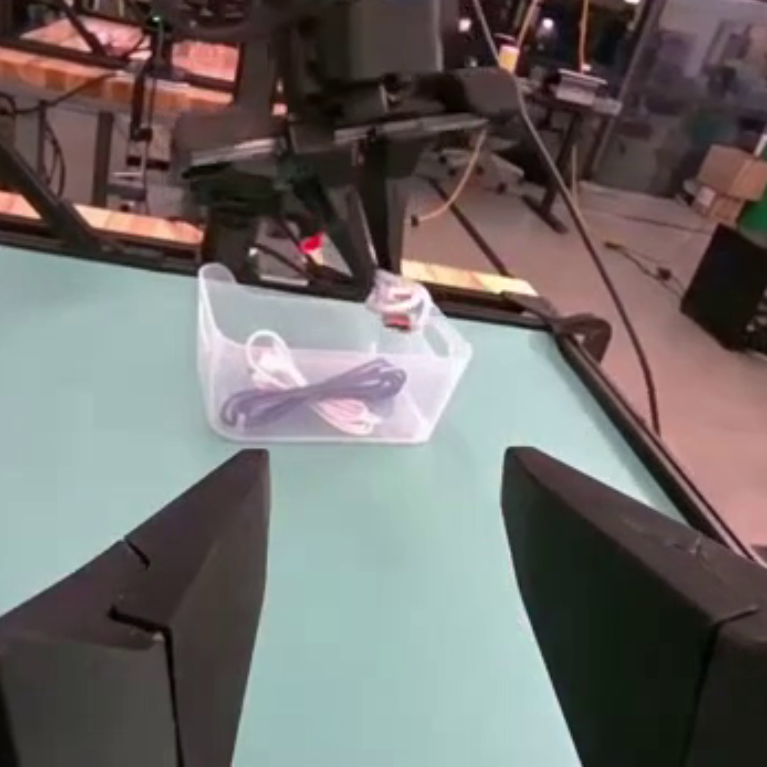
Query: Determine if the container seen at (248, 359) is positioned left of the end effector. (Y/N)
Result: Y.
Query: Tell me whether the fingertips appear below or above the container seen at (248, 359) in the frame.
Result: Below.
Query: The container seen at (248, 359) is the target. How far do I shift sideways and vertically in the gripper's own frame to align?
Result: 6.8 cm left, 10.9 cm down.
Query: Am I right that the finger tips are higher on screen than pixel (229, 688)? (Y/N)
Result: Y.
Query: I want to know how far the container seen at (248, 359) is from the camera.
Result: Around 47.8 cm.
